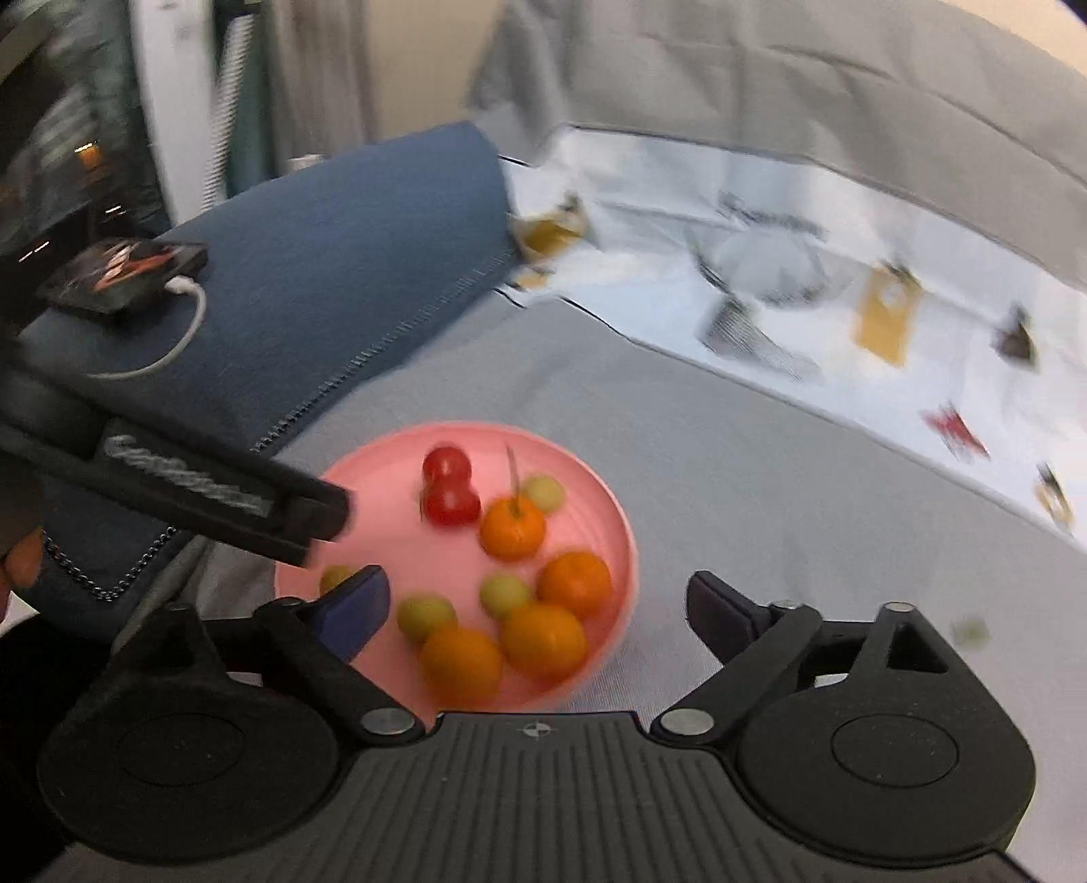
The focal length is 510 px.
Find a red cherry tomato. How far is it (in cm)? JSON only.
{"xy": [447, 461], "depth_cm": 30.1}
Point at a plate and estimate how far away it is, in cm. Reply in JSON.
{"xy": [420, 556], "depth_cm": 28.3}
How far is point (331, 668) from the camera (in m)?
0.068
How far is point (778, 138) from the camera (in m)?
0.412
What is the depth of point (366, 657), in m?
0.238
